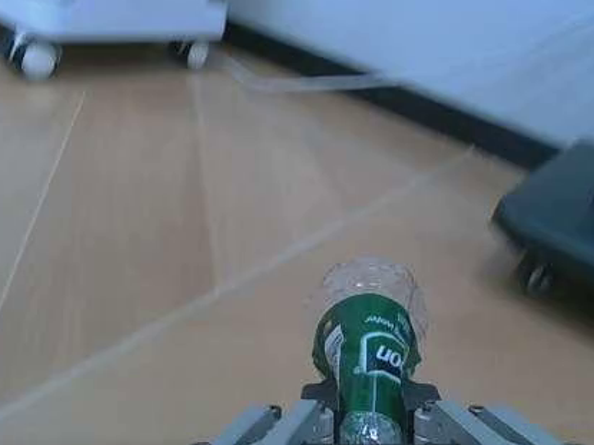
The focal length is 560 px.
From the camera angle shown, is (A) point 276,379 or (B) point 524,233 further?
(B) point 524,233

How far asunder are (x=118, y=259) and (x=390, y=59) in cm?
69.4

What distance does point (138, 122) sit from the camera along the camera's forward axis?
70.6 centimetres

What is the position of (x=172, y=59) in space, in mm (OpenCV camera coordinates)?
(-210, -276, 994)

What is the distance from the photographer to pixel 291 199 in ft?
2.004

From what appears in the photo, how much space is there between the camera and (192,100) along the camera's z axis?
827 millimetres

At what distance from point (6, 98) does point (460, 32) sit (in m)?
0.656

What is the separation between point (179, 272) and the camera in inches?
17.51

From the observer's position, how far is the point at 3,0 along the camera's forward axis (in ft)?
2.365

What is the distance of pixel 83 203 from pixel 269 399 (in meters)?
0.265

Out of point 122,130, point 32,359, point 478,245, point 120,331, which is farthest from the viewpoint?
point 122,130

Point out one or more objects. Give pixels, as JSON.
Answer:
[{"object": "clear bottle", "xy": [368, 341]}]

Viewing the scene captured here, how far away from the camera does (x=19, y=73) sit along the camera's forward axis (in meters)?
0.757

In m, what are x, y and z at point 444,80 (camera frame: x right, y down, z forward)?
(0.247, -0.236, 0.940)

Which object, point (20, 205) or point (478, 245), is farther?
point (478, 245)

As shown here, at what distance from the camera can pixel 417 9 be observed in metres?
0.935

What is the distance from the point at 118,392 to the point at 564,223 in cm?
38.8

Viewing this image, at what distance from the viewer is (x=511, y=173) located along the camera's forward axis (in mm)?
873
